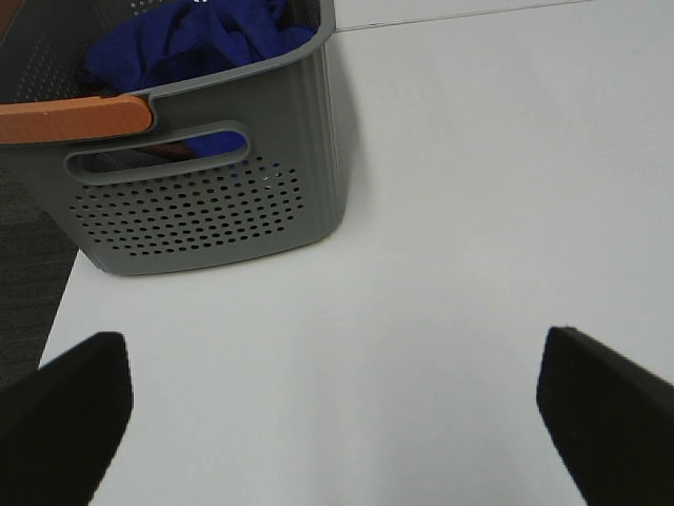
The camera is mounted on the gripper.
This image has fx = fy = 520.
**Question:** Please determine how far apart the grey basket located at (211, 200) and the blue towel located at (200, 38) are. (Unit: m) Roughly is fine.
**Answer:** 0.23 m.

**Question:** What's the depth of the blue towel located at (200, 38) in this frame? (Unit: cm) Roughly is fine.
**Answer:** 53 cm.

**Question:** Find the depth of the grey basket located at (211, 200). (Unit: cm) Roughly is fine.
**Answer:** 39 cm.

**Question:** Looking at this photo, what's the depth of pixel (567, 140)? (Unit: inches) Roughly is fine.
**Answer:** 20 in.

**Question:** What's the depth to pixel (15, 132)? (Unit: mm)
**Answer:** 312 mm.

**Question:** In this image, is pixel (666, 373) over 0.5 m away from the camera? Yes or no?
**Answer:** No.

